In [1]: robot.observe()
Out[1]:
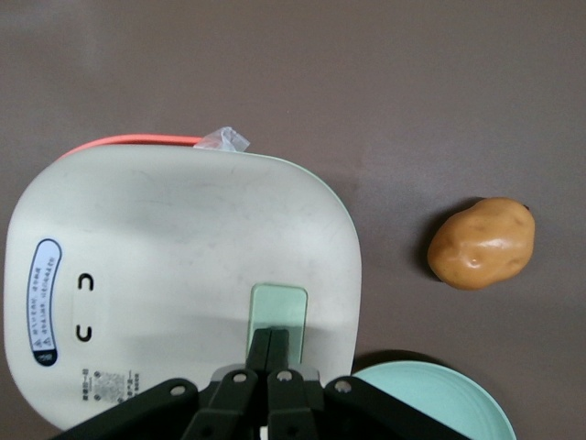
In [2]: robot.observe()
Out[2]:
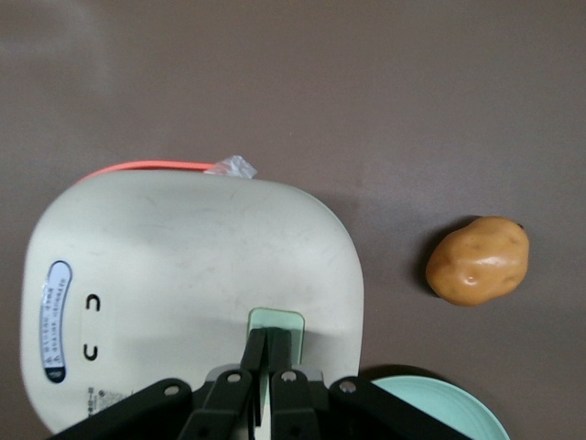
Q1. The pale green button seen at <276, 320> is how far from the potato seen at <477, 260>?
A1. 196 mm

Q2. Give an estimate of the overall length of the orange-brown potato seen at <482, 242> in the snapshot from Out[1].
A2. 90 mm

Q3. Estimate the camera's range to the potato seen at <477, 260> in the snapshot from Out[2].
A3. 284 mm

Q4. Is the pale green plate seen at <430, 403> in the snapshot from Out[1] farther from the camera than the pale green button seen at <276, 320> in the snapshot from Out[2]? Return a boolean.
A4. True

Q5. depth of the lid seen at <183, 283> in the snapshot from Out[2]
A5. 170 mm

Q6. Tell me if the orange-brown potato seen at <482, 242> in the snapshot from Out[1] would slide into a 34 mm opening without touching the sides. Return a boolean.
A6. False

